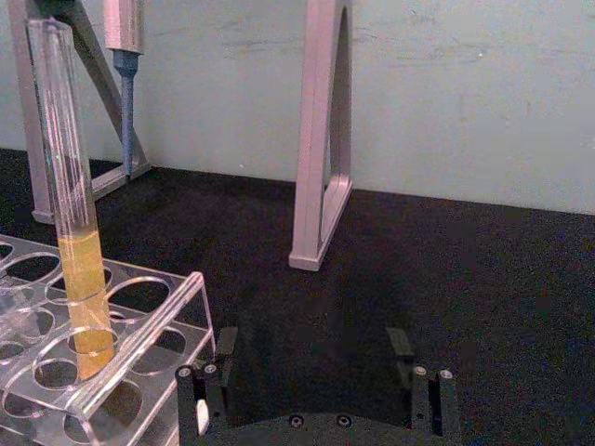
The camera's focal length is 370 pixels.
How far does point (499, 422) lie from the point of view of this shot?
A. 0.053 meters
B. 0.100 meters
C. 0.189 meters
C
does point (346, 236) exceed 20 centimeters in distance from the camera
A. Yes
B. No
A
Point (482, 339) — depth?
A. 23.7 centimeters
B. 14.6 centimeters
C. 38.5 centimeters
A
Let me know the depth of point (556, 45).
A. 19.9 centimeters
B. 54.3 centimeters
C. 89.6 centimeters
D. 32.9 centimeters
D
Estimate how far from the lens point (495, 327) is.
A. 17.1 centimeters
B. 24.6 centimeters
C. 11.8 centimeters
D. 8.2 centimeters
B
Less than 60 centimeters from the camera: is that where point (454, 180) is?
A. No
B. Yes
B
